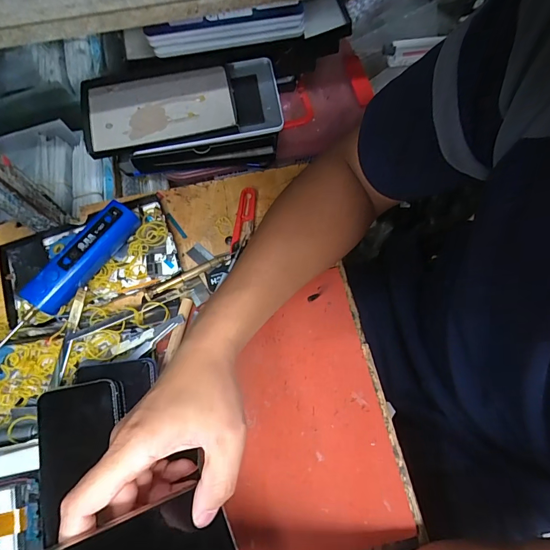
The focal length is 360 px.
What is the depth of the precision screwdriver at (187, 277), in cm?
38.6
